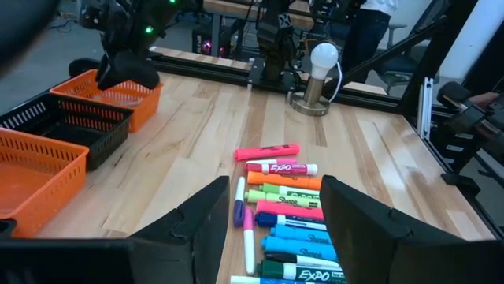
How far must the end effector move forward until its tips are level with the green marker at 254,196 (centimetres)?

The green marker at 254,196: 21.2 centimetres.

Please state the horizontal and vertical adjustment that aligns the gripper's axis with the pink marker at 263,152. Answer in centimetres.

The sideways and vertical offset from the gripper's axis to the pink marker at 263,152 is 0.5 centimetres to the right and 10.7 centimetres down.

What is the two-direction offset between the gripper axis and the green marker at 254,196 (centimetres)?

You'd move 1.0 centimetres to the left and 13.3 centimetres down.

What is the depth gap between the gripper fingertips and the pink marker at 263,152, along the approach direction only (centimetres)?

It's 30.9 centimetres.

